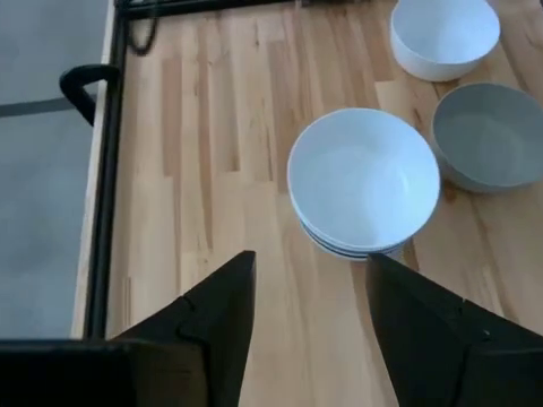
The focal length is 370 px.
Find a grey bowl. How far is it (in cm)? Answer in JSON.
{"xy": [493, 128], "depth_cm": 53.5}
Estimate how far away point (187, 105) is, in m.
0.589
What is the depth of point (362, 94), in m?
0.580
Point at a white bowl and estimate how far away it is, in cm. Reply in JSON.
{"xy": [444, 29], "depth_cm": 59.6}
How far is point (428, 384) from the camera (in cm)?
7.1
